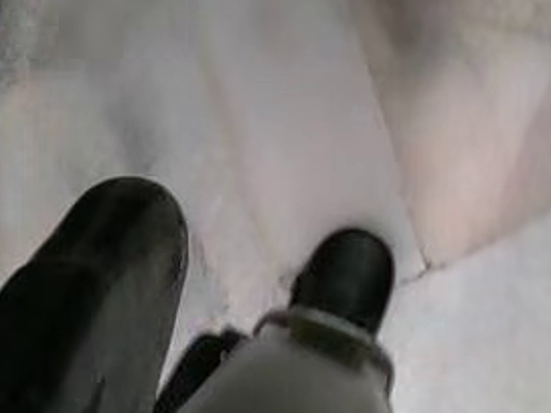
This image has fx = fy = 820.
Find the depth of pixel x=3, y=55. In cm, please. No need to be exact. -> 66
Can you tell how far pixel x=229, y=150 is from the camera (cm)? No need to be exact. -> 65
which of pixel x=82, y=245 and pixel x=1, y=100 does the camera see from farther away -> pixel x=1, y=100
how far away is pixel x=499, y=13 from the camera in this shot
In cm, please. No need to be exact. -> 61
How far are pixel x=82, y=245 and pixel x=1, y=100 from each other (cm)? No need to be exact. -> 63
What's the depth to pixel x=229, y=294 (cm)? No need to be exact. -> 66
